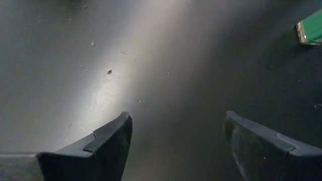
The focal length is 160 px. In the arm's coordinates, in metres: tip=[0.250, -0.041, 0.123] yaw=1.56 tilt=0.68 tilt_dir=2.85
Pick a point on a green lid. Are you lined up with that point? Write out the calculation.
Green lid: at (312, 29)
Spot straight below the gripper: (152, 131)
Error right in the image ≈ 0.255 m
Error up in the image ≈ 0.163 m
Image right, in the arm's axes = (cos(yaw), sin(yaw)) = (cos(1.56), sin(1.56)) = (0.011, 1.000)
Image up, in the arm's axes = (-sin(yaw), cos(yaw)) = (-1.000, 0.011)
Move = error right · image right + error up · image up = 0.255 · (0.011, 1.000) + 0.163 · (-1.000, 0.011) = (-0.160, 0.257) m
Goal = tip + move = (0.250, -0.041) + (-0.160, 0.257) = (0.090, 0.216) m
Length of the move = √((-0.160)² + 0.257²) = 0.303 m
Lined up (within 0.02 m)? 0.303 ≥ 0.02, so no
